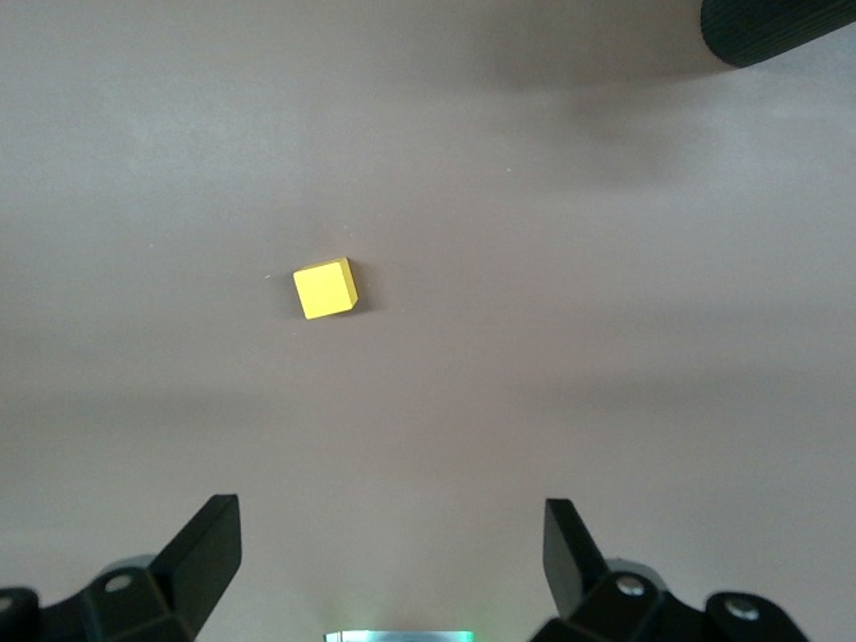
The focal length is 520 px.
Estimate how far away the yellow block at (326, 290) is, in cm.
53.0
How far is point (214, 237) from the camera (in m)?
0.563
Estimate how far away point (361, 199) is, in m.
0.552
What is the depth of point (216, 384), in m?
0.603
